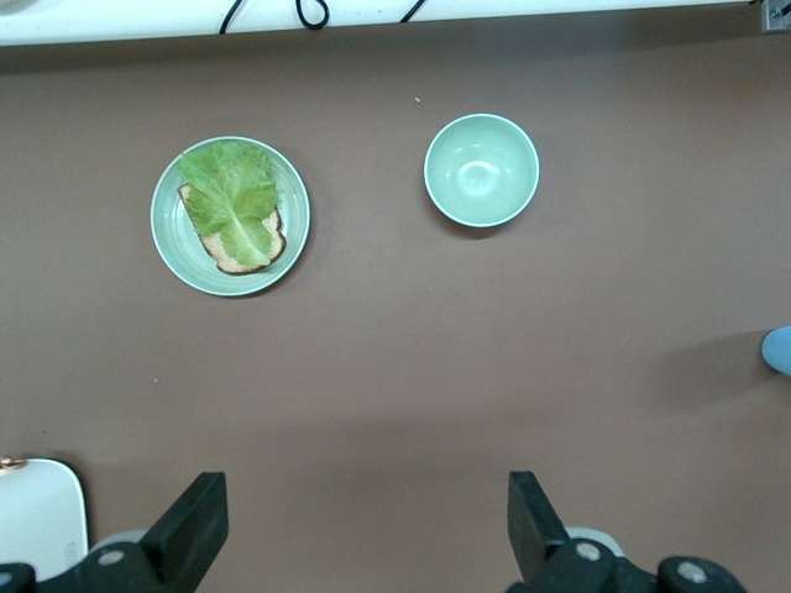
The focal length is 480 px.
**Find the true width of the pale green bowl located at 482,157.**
0.135 meters

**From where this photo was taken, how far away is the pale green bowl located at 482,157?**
0.599 meters

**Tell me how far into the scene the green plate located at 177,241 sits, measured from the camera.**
0.604 meters

